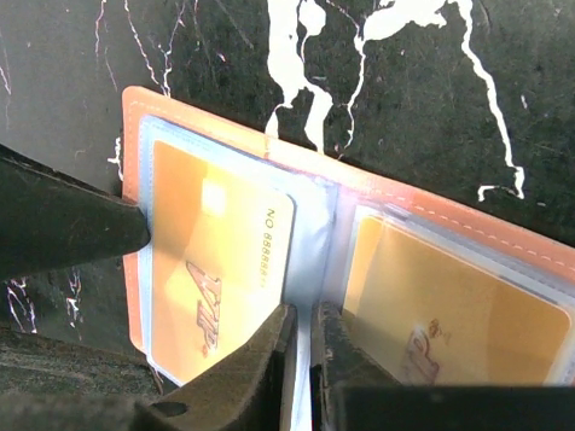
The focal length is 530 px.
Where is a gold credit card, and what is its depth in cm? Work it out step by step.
Location: (451, 327)
Edge pixels: (349, 278), (547, 376)
Size in the image = sqrt((547 - 349)^2 + (376 - 278)^2) = 221 px
Physical size: about 5.3 cm
Depth = focal length * physical size / size in the image = 530 * 5.3 / 221 = 12.7 cm
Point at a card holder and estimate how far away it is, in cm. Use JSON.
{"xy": [476, 303], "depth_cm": 11.8}
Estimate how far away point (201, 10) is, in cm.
14.1
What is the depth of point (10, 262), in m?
0.163
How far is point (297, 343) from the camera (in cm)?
15.2
